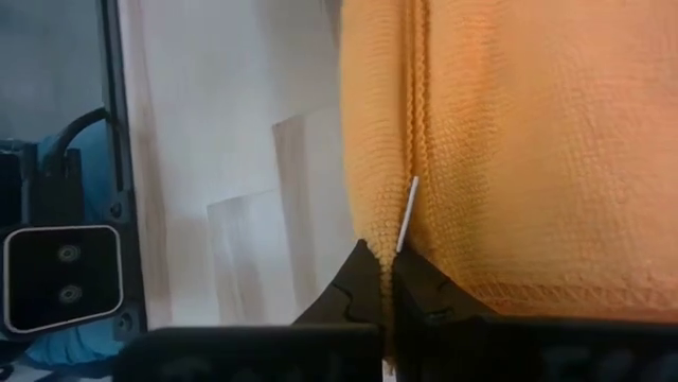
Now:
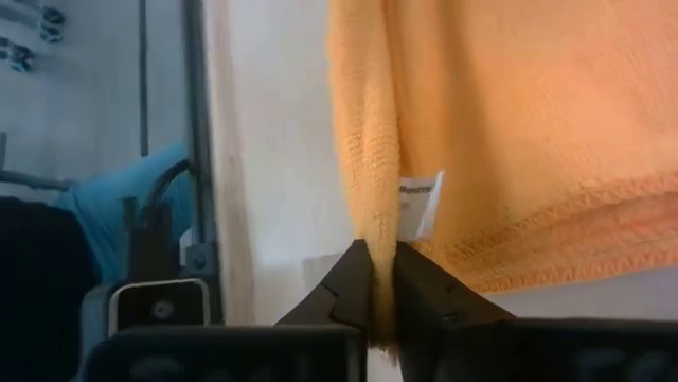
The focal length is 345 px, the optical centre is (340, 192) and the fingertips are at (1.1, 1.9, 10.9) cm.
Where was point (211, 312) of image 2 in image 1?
[123, 257]
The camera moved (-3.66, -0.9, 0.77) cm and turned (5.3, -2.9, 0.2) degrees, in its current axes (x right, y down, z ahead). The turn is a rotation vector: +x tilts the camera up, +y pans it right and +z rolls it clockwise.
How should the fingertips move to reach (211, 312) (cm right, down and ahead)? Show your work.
Match in image 1: (123, 257)
Lens distortion: small
Without the rotation = (123, 257) rotated by (-5.3, 2.9, -0.2) degrees = (143, 289)
Disparity in x = 143 - 211 = -68 px
Pixels from centre = 143 - 340 = -197 px
Depth = (focal length × move right - pixels from centre × move ahead) / disparity = (345 × (-3.66) - (-197) × 0.77) / (-68) = (-1262.7 - (-151.69)) / (-68) = -1111.01 / (-68) = 16.3 cm
Right of the camera = (x - centre x) × depth / focal length = (211 - 340) × 16.3 / 345 = -6.1 cm
Down from the camera = (y - centre y) × depth / focal length = (312 - 192) × 16.3 / 345 = 5.7 cm
From the fingertips = (right, down, depth) - fingertips = (-6.1, 5.7, 16.3) - (1.1, 1.9, 10.9) = (-7.2, 3.8, 5.4) cm
Is that point where the fingertips would close? no
